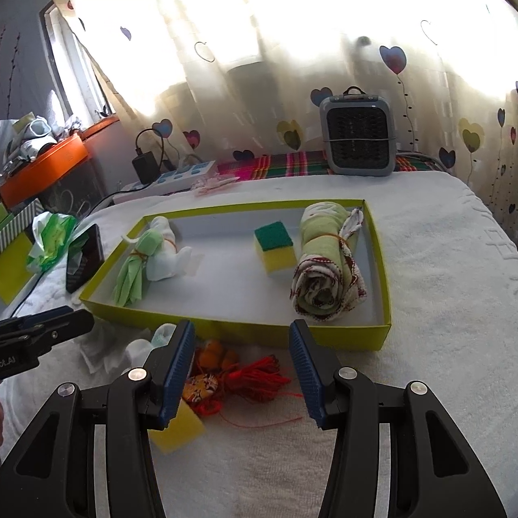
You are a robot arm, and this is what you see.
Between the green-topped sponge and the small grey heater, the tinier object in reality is the green-topped sponge.
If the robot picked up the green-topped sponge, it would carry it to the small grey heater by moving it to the right in the frame.
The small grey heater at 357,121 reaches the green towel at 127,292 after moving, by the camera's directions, 28.7 centimeters to the left, 23.9 centimeters down and 6.6 centimeters back.
